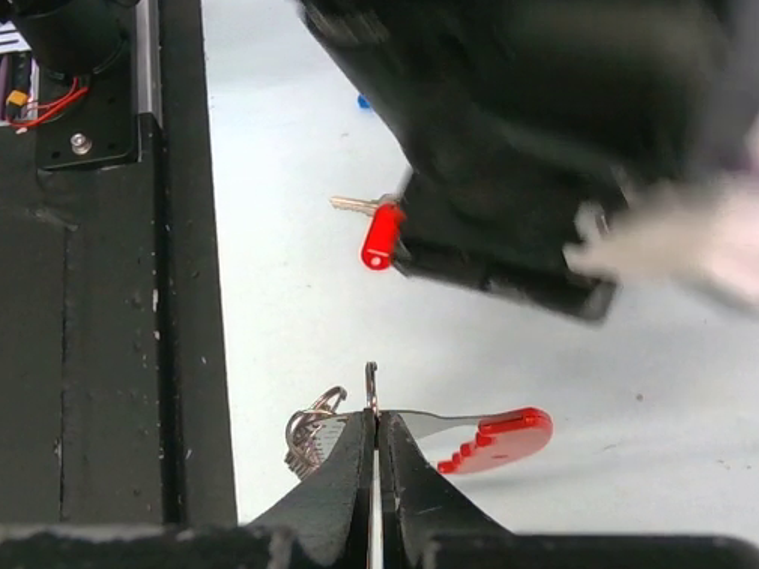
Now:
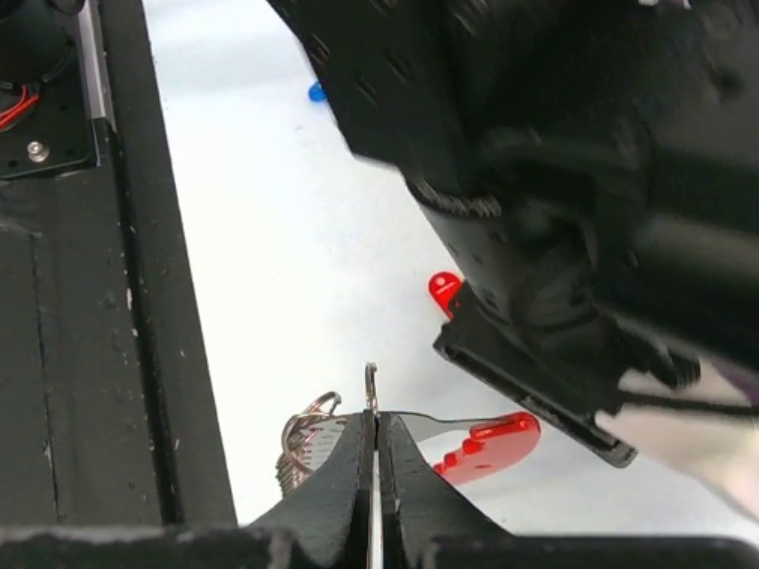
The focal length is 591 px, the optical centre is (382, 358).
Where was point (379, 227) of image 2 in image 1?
hidden
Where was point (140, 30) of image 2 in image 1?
[195, 26]
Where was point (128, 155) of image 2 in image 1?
[170, 152]
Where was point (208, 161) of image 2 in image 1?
[248, 163]
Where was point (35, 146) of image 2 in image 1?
[78, 138]
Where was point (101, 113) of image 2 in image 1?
[148, 108]
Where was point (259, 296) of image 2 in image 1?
[286, 307]
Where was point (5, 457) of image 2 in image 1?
[17, 450]
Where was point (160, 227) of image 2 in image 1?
[194, 228]
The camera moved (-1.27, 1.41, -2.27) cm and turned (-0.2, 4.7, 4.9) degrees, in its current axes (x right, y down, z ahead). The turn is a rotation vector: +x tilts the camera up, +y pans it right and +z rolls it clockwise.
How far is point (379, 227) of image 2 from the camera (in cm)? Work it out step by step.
Same point in image 1: hidden, so can't triangulate
Depth by eye ≈ 41.1 cm
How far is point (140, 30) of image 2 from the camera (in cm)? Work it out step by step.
Same point in image 1: (195, 26)
Lens distortion: small
Without the rotation = (195, 26) rotated by (0.2, -4.7, -4.9) degrees = (111, 32)
Disparity in x = 111 - 140 = -29 px
Pixels from centre = 111 - 382 = -271 px
Depth = (focal length · move right - pixels from centre · move ahead) / disparity = (591 · (-1.27) - (-271) · (-2.27)) / (-29) = (-750.57 - 615.17) / (-29) = -1365.74 / (-29) = 47.1 cm
